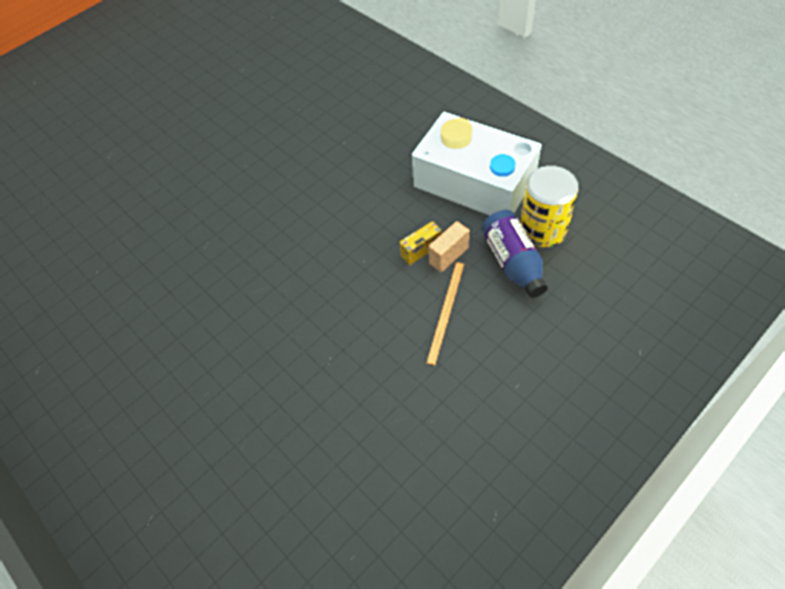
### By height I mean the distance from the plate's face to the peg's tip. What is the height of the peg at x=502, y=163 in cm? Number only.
1.0

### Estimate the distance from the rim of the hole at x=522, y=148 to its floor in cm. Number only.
1.6

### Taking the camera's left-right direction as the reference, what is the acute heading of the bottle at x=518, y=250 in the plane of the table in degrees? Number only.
70

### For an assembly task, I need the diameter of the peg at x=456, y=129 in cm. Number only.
5.3

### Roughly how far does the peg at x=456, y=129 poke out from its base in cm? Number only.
1.9

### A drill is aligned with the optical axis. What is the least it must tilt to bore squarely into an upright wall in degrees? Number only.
57

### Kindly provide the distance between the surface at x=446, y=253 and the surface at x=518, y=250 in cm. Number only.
10.7

